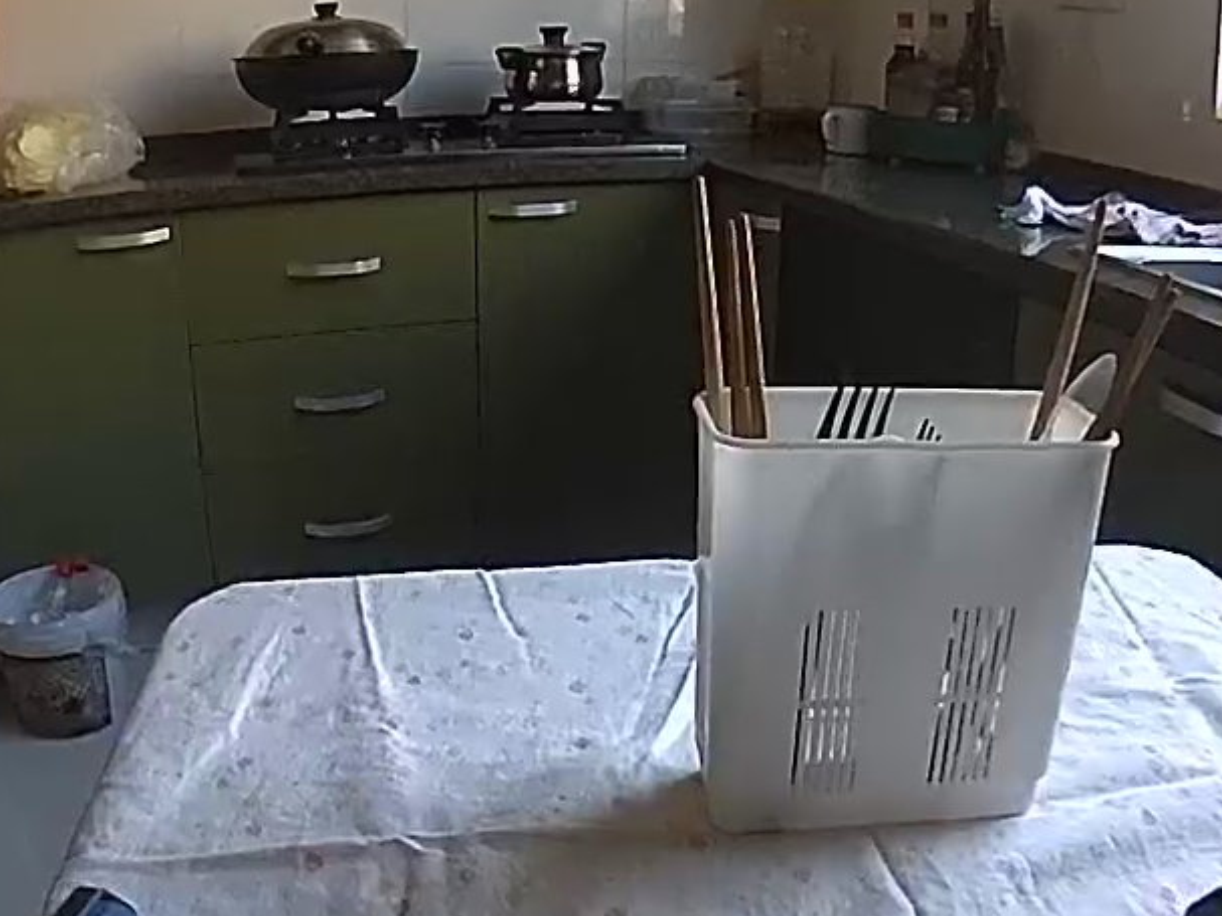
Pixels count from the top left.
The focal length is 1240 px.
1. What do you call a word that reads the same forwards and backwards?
It is called a palindrome.
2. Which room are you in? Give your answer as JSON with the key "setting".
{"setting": "kitchen"}
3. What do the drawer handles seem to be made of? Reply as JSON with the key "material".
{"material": "metal"}
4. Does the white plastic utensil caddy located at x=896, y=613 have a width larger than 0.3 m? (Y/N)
N
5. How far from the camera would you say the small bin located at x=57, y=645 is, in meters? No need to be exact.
1.7
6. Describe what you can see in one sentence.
A pale holder with chopsticks and other utensils stands on a cloth-covered table, with green cabinets, a stove with two lidded pots and a cluttered counter behind it.
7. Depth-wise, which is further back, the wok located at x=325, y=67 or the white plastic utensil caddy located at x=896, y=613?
wok
